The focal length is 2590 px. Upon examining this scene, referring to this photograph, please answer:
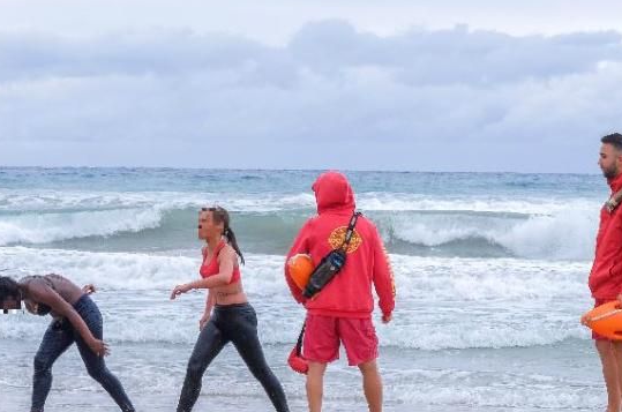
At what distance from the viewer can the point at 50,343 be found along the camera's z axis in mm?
16654

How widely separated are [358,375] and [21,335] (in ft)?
15.8

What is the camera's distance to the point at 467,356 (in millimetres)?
23136

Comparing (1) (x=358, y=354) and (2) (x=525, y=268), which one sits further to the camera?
(2) (x=525, y=268)

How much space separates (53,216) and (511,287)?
29064 millimetres

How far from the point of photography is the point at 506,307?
2928cm

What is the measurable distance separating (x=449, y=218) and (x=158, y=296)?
2984 cm

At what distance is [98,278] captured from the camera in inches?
1351

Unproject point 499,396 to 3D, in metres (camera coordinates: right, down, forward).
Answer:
(1.41, 1.43, 19.40)

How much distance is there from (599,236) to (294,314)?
41.9ft

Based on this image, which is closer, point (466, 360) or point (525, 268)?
point (466, 360)

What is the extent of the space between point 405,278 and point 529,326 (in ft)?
25.2

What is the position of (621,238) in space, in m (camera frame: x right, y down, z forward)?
(1.79, 0.19, 14.99)

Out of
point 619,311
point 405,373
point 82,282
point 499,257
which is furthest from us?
point 499,257

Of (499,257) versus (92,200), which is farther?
(92,200)

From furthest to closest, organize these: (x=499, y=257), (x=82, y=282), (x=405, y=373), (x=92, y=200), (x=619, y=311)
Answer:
(x=92, y=200) > (x=499, y=257) > (x=82, y=282) > (x=405, y=373) > (x=619, y=311)

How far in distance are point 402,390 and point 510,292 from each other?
1222cm

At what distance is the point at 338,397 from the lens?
19490 mm

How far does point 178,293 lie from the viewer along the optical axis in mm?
15913

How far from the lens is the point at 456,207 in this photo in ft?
229

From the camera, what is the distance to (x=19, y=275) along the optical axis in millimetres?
36231

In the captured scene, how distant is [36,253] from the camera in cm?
3927

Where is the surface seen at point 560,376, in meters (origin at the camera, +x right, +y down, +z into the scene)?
(2.04, 1.40, 21.21)
